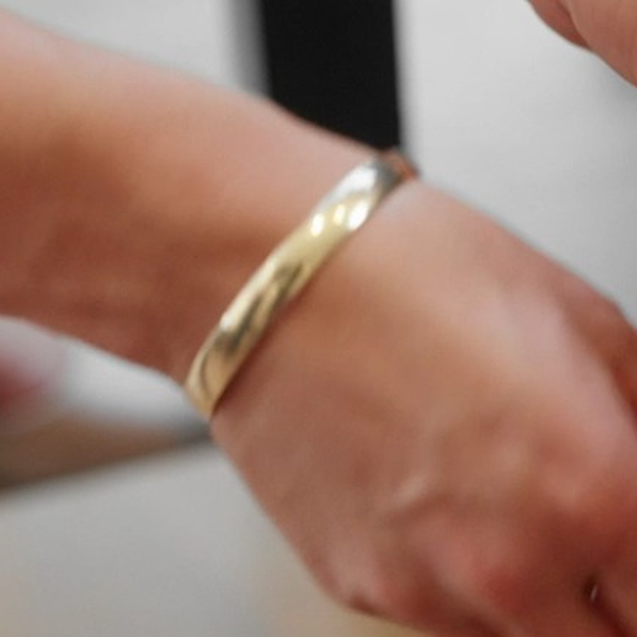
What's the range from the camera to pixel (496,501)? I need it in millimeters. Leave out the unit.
364
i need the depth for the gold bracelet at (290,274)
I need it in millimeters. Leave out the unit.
375
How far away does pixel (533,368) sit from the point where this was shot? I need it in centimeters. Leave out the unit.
36.6
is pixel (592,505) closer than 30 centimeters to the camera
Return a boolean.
False
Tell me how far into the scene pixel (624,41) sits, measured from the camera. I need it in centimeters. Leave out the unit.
52.5
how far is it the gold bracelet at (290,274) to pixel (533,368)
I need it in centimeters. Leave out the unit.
4.9
